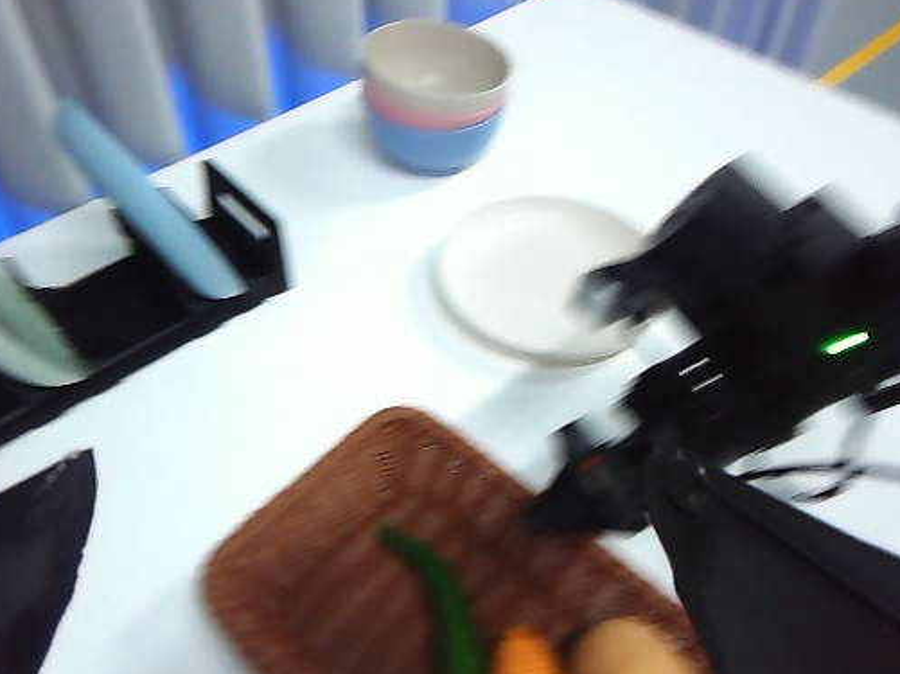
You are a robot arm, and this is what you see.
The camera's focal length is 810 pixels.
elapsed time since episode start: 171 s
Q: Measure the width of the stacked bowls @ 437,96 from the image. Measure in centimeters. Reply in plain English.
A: Roughly 14.0 centimeters.
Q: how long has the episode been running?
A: It has been running for 171 s.
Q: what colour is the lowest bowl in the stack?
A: The lowest bowl is blue.
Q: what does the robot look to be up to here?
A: It seems to be handling food items in or around a brown basket on a table.
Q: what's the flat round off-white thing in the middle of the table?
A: It's a plate.
